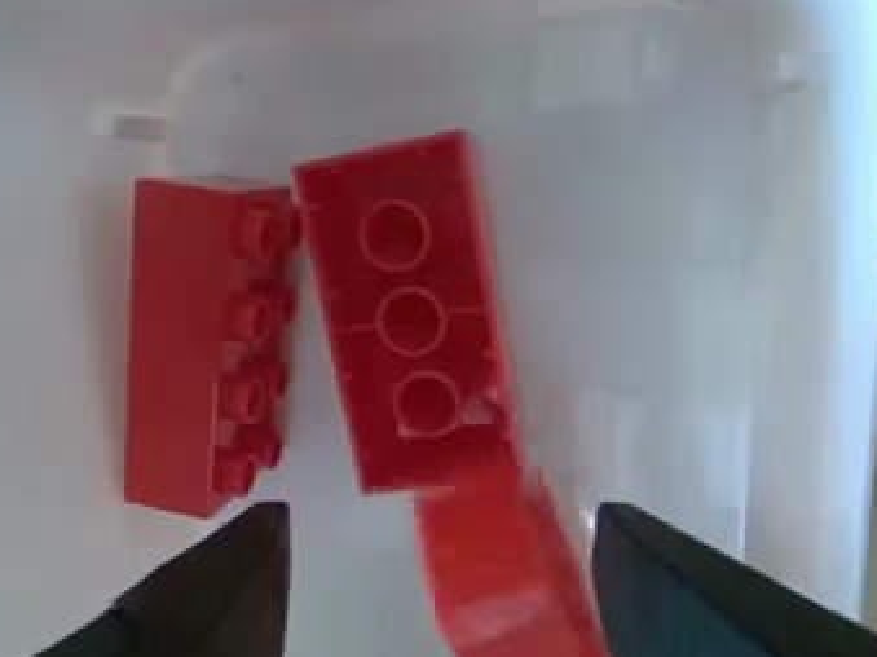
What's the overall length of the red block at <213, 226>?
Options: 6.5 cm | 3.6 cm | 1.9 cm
6.5 cm
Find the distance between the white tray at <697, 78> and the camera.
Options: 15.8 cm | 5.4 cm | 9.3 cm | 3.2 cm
15.8 cm
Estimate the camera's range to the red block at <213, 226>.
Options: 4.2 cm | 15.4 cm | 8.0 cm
15.4 cm
